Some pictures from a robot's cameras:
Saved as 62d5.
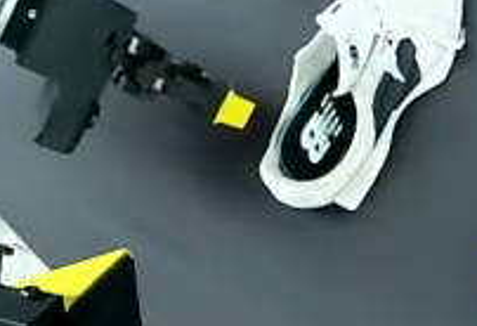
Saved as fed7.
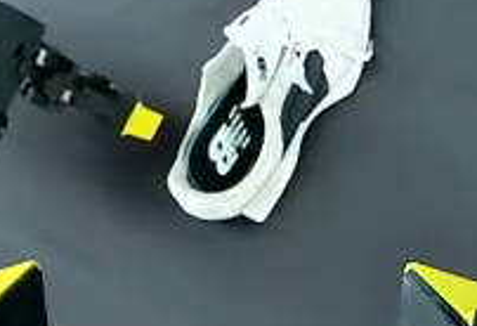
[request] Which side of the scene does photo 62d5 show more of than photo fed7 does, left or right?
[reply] left
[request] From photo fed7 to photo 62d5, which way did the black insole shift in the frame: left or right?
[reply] right
